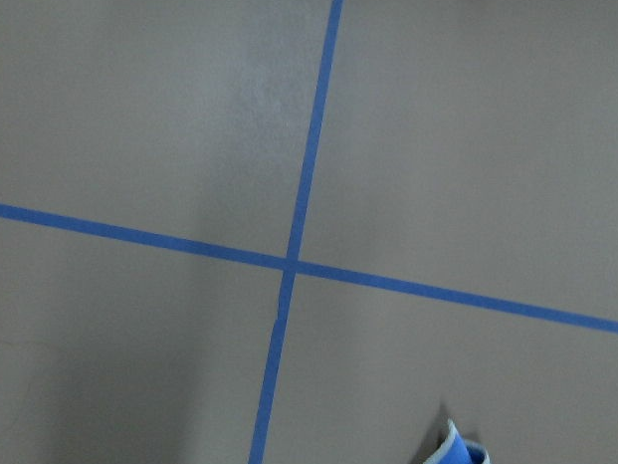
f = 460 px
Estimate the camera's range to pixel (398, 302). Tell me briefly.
Around 38.7 cm.
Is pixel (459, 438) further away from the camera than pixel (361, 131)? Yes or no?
No.
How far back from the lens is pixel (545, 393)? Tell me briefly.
Roughly 39.1 cm from the viewpoint.
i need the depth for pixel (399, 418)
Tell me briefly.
Looks like 36.5 cm.
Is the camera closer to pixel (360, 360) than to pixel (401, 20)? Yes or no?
Yes.
